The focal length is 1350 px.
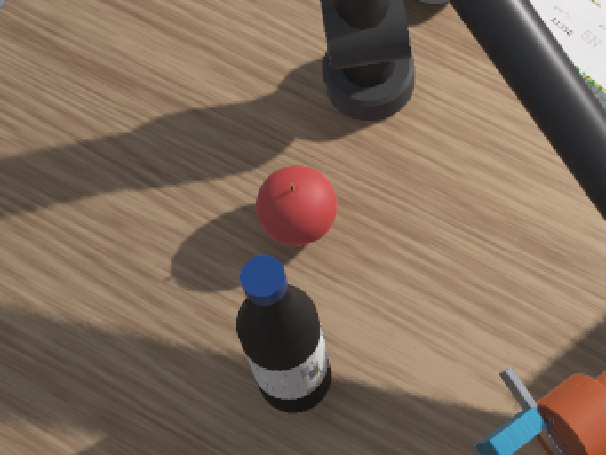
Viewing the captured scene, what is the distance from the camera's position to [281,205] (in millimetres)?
1118

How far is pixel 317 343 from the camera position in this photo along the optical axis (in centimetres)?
100.7

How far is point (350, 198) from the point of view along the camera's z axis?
1.182 metres

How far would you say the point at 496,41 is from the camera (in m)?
0.956

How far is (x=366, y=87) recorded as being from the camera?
1184 mm

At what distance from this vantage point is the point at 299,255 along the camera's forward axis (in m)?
1.165
